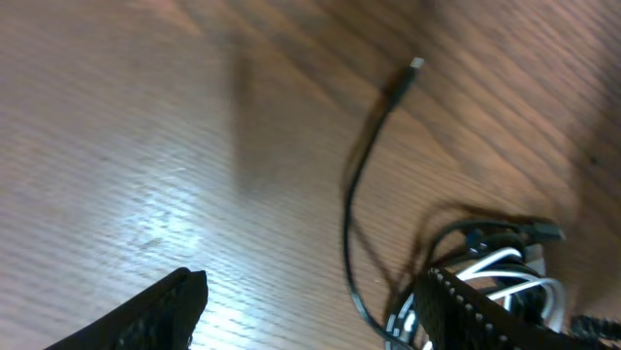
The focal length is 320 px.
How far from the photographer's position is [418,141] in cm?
18.3

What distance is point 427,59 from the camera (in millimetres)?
174

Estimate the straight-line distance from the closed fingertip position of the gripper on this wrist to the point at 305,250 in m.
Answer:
0.089

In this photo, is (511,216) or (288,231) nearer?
(288,231)

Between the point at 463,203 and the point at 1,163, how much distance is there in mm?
247

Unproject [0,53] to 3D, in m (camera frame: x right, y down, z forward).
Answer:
(-0.138, -0.053, 0.138)

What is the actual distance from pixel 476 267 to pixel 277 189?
0.445 ft

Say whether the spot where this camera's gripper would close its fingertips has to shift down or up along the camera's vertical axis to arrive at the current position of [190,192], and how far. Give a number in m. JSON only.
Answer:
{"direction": "up", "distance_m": 0.025}

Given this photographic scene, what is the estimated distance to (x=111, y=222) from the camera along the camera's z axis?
0.161 meters

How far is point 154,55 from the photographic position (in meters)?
0.149

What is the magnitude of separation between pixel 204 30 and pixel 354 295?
0.170 m

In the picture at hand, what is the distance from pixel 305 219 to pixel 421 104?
0.304 ft

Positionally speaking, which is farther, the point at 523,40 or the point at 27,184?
the point at 523,40

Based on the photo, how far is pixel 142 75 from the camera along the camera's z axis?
0.150 m

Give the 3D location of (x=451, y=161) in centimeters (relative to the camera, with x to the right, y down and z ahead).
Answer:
(8.4, -0.8, 19.0)

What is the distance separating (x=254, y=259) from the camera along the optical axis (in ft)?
0.588

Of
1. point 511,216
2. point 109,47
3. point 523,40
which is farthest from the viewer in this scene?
point 511,216

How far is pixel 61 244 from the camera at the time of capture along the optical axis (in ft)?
0.520

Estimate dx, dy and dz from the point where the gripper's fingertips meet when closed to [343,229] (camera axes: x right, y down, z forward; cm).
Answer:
(1.9, -0.2, 9.0)

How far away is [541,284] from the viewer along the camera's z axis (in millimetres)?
206

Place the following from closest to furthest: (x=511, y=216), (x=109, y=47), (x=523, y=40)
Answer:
(x=109, y=47) < (x=523, y=40) < (x=511, y=216)

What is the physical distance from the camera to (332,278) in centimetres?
19.1

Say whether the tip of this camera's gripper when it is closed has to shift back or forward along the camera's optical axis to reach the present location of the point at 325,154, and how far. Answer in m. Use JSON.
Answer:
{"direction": "forward", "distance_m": 0.079}

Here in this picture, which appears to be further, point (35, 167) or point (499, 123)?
point (499, 123)

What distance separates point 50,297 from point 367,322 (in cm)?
17.8

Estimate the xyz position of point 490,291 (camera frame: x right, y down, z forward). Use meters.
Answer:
(0.119, 0.078, 0.210)

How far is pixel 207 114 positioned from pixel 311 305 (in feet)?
0.416
